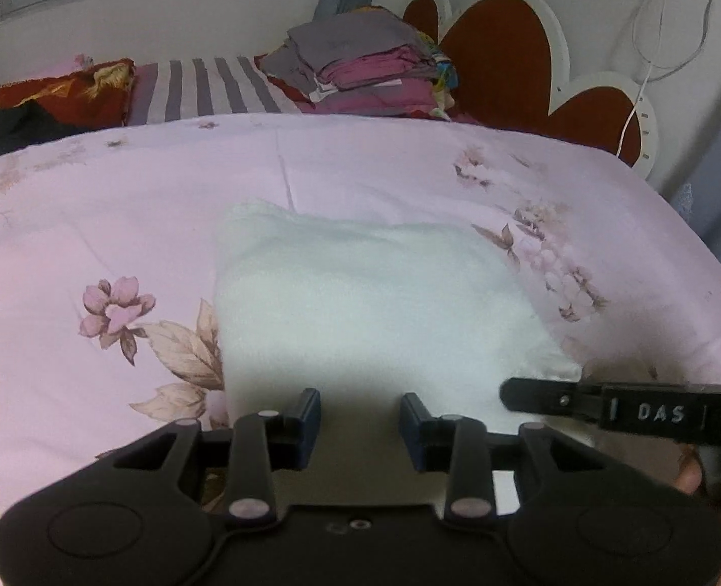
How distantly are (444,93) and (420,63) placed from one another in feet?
0.553

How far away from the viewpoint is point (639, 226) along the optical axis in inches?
19.88

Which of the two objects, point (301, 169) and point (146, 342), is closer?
point (146, 342)

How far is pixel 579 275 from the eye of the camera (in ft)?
1.154

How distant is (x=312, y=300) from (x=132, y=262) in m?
0.134

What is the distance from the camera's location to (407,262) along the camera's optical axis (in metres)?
0.222

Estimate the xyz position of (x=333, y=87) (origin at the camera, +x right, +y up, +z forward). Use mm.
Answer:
(-92, 693, 1132)

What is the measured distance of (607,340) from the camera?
297 millimetres

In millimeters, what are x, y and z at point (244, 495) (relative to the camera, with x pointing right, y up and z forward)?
(-23, -39, 62)

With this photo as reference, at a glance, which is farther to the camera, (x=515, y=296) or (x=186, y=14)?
(x=186, y=14)

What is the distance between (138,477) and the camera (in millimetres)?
60

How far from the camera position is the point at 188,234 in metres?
0.245

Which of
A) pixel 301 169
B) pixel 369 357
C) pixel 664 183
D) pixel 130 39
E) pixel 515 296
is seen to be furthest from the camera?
pixel 130 39

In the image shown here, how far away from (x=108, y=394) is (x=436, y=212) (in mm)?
306

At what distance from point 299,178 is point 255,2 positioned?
5.304 feet

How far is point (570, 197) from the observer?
0.481 meters

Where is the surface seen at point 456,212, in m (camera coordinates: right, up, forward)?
(0.095, 0.080, 0.359)

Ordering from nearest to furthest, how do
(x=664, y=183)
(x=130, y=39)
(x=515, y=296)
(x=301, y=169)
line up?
(x=515, y=296)
(x=301, y=169)
(x=664, y=183)
(x=130, y=39)

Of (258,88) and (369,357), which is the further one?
(258,88)

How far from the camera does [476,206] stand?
379 millimetres

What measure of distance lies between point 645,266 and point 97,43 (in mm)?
1979

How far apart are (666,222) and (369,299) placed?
0.751 meters

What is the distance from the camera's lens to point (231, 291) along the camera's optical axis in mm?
184
